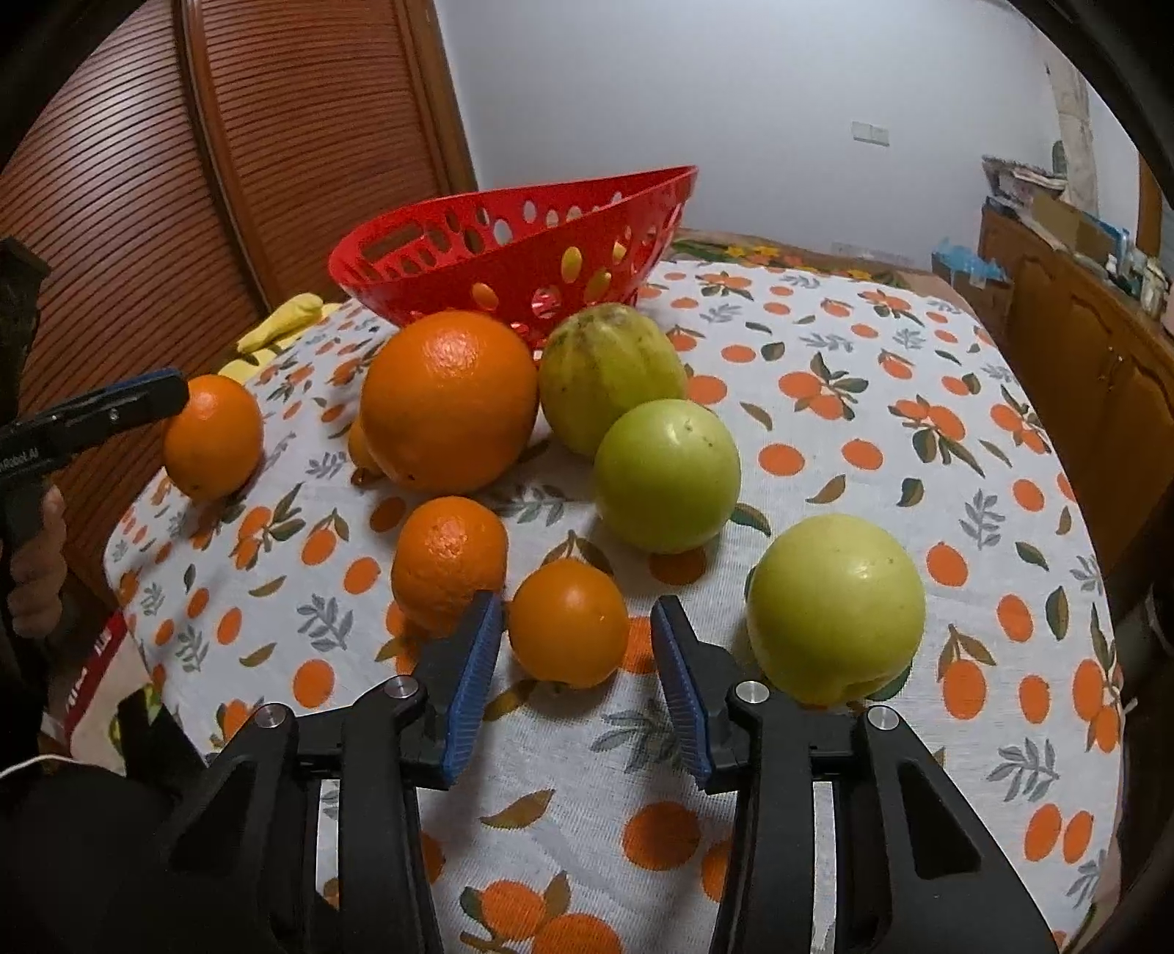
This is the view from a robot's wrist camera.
object width the smaller orange at (569,614): 0.033 metres.
3D dist the red basket at (527,256) to the orange-patterned cloth at (866,398): 0.185 metres.
Euclidean distance the yellow-green fruit at (609,359) to the smaller orange at (569,614): 0.092 metres.
